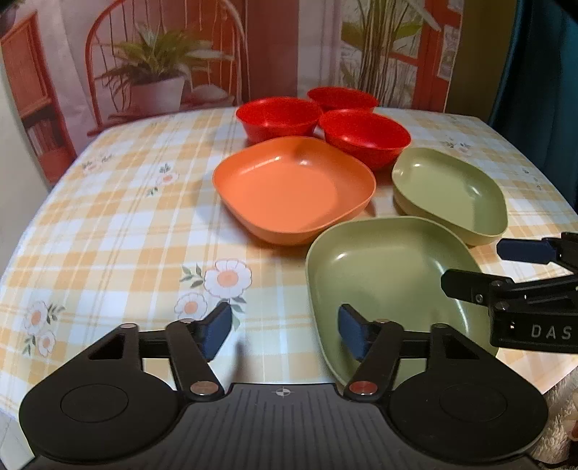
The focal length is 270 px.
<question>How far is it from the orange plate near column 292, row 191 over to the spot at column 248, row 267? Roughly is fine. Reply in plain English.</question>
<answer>Approximately 11 centimeters.</answer>
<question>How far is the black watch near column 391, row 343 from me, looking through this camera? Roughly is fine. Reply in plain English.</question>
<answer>I don't see a black watch.</answer>
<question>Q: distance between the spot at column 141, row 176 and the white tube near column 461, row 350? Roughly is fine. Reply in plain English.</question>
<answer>The camera can't see the white tube from here.</answer>
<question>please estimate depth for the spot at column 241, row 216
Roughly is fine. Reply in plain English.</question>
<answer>23 centimeters or so.</answer>
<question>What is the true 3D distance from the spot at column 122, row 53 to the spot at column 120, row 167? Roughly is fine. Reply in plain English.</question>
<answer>Close to 37 centimeters.</answer>
